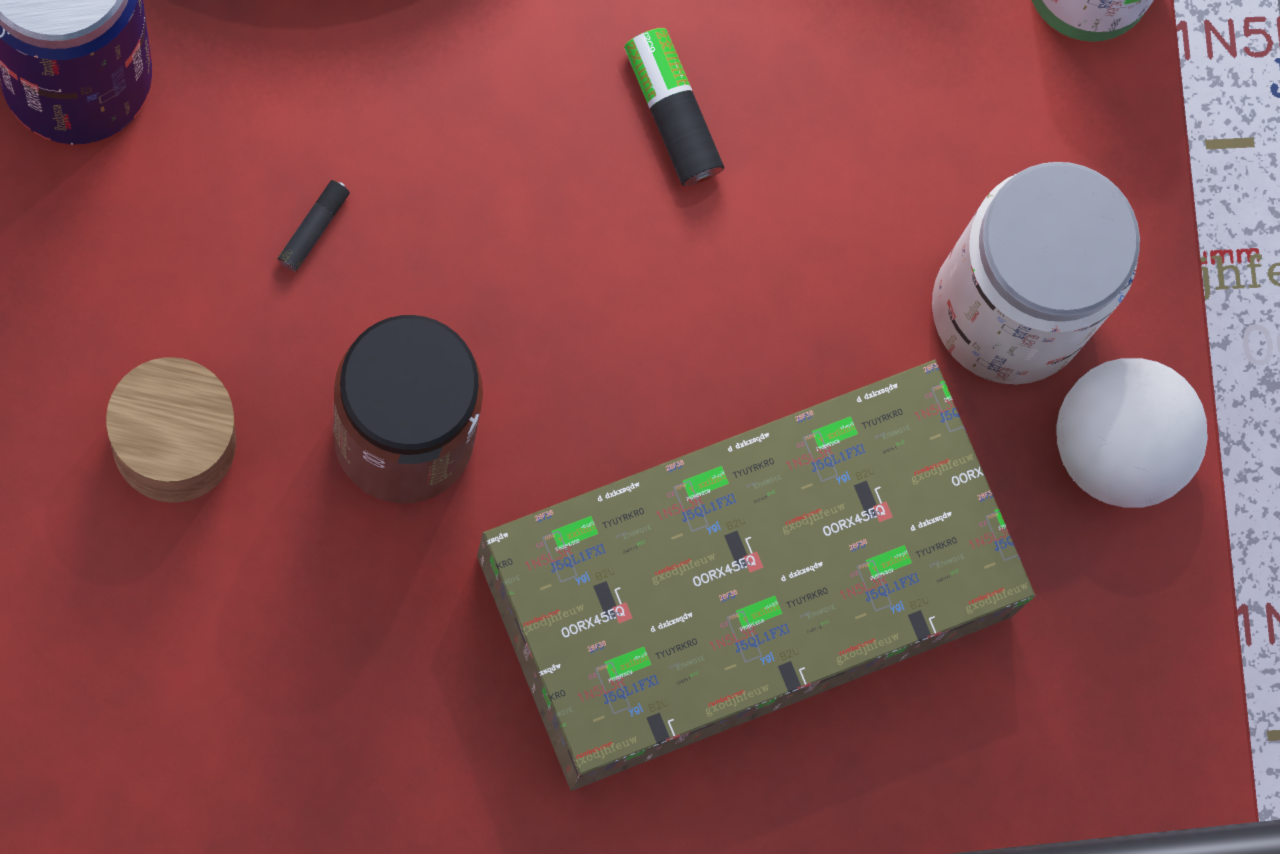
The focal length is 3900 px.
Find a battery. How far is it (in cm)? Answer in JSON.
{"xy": [313, 225], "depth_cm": 174.7}
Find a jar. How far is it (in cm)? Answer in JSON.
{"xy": [406, 409], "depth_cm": 162.6}
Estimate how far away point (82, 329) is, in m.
1.74
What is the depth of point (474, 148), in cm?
177.1
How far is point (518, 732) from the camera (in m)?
1.72
